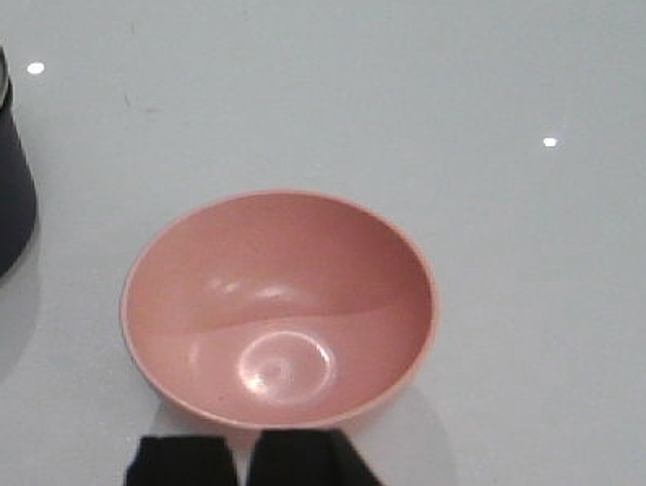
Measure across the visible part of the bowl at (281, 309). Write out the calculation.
Physical size ≈ 13.9 cm
Edges: (120, 313), (435, 305)
Size in pixels = √((435 − 120)² + (313 − 305)²) = 315 px
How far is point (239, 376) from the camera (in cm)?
38.7
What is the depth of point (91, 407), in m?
0.390
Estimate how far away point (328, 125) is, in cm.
52.7
